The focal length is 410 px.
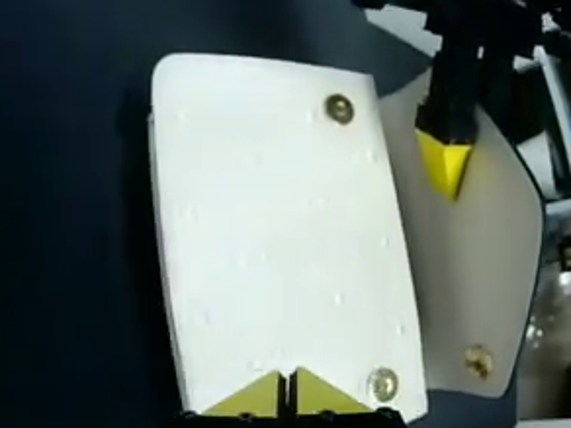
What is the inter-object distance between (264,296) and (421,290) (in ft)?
0.374

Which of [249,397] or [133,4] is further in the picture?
[133,4]

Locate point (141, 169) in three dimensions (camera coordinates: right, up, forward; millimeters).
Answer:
(-80, 25, 219)

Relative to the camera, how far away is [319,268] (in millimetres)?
197

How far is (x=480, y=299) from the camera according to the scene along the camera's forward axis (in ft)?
0.670

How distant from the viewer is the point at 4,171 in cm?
16.7

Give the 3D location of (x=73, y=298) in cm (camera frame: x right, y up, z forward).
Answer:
(-10.3, -4.1, 18.0)

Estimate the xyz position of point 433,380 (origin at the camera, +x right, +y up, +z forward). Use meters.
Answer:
(0.095, -0.107, 0.239)

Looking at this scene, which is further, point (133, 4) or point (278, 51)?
point (278, 51)

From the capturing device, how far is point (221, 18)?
28.2 centimetres

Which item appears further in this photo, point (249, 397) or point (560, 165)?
point (560, 165)

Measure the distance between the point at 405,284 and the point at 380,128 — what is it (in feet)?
0.300

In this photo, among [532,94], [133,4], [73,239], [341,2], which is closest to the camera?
[73,239]

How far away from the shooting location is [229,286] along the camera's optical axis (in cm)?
17.6

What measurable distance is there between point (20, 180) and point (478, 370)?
0.261 m

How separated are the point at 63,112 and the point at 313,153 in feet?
0.444

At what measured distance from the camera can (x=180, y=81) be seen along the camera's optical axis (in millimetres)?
186

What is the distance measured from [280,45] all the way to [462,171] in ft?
0.616

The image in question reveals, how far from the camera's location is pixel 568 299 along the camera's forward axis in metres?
3.024

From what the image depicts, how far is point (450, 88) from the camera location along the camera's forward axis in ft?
0.610

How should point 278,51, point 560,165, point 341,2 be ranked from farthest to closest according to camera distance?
point 560,165, point 341,2, point 278,51

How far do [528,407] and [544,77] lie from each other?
8.616 feet

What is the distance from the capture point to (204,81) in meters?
0.192
